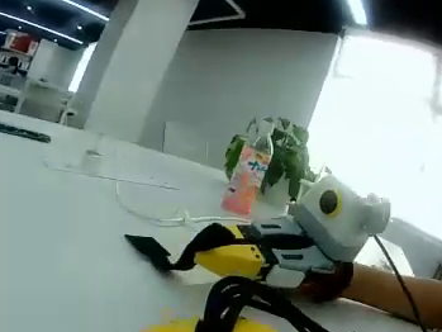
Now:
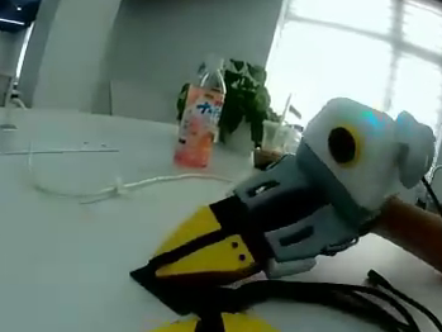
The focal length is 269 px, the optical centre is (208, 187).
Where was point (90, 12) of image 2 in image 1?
[150, 46]
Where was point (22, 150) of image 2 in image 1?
[101, 174]
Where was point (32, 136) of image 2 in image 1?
[105, 162]
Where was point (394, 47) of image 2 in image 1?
[432, 110]
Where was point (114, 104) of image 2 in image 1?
[166, 142]
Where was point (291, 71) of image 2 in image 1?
[334, 128]
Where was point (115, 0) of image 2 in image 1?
[175, 37]
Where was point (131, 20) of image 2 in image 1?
[187, 59]
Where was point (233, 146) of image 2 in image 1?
[272, 198]
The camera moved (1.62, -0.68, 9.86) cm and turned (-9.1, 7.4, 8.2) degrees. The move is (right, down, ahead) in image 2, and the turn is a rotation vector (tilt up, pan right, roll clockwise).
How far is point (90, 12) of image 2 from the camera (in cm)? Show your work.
Same point in image 1: (150, 46)
Lens distortion: too large to triangulate
Depth by eye ≈ 208.4 cm
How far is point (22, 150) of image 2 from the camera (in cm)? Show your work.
Same point in image 1: (101, 174)
Lens distortion: too large to triangulate
Depth by eye ≈ 31.7 cm
